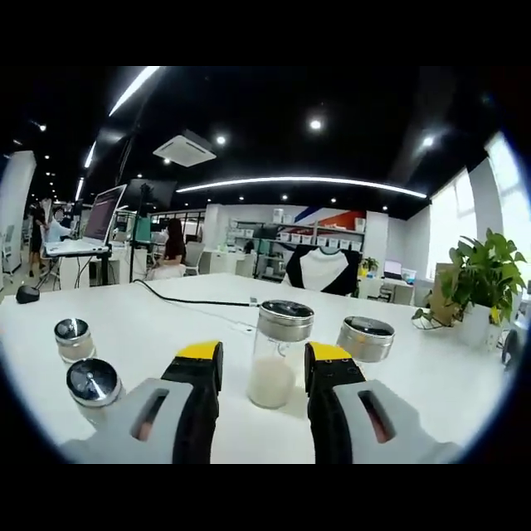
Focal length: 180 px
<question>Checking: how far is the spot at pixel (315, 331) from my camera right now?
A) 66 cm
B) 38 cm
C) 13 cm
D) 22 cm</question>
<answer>B)</answer>
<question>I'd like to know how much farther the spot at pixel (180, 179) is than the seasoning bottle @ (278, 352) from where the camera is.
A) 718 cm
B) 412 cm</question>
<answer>B)</answer>
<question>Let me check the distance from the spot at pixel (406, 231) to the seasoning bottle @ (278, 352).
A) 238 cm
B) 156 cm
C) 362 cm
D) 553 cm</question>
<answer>D)</answer>
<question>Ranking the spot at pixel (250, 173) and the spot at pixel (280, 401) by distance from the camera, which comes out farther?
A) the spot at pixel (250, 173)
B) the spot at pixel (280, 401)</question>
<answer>A)</answer>
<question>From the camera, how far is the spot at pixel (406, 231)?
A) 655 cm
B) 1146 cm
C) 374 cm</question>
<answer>C)</answer>
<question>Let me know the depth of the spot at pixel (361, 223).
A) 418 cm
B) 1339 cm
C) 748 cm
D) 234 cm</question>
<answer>A)</answer>
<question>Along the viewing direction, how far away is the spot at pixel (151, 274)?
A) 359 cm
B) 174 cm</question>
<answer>B)</answer>
